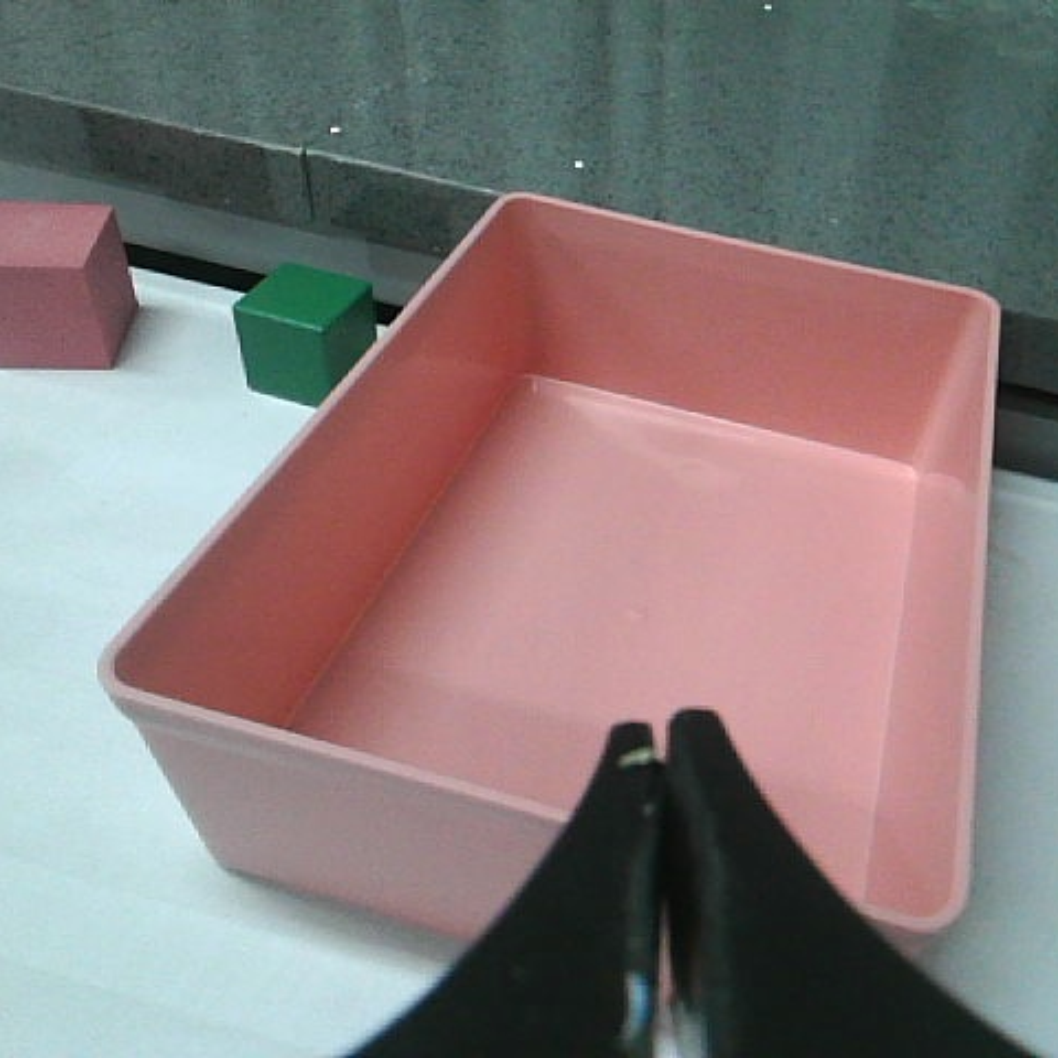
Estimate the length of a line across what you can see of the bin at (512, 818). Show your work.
True span ≈ 25.3 cm
Edge pixels: (194, 551), (984, 590)
Span in pixels = √((984 - 194)² + (590 - 551)²) = 791 px
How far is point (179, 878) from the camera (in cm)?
36.2
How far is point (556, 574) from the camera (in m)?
0.476
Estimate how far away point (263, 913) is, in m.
0.356
